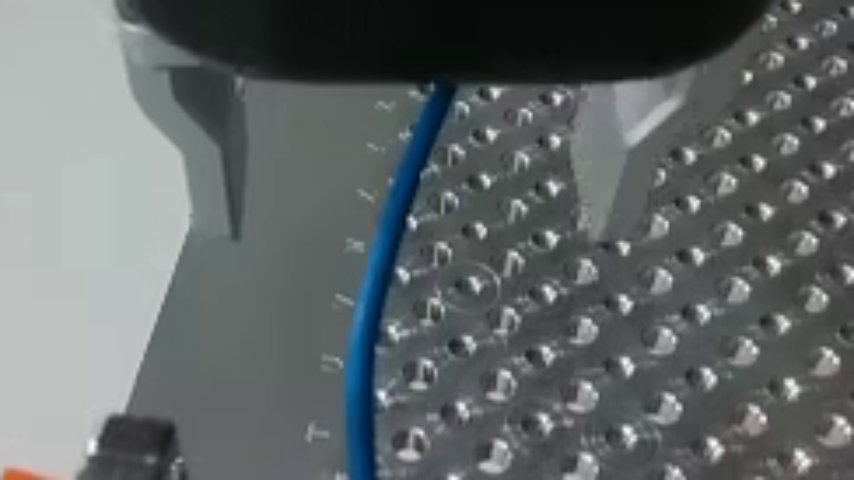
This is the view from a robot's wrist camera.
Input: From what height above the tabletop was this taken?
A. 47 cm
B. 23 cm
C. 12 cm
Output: B
